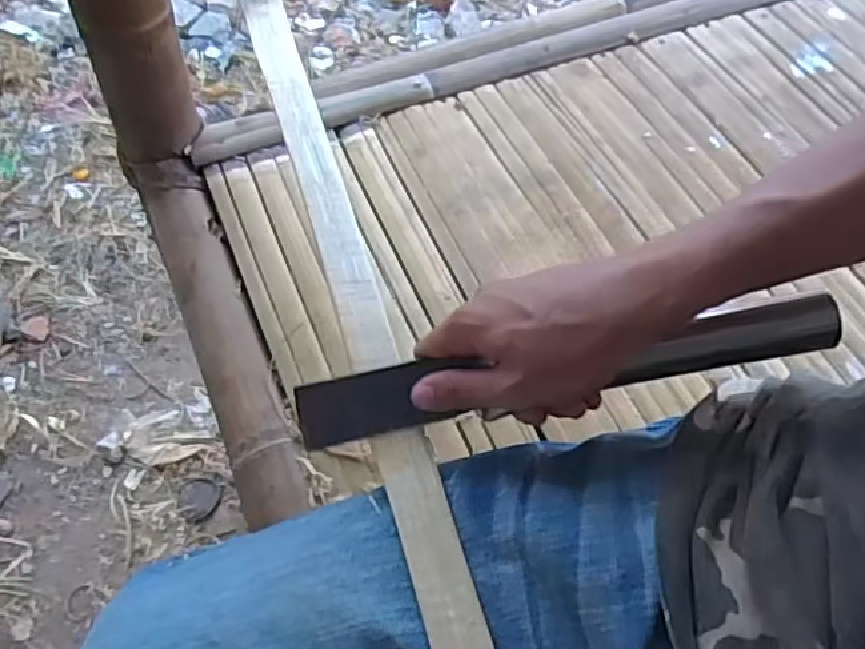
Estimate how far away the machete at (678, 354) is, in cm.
38.2
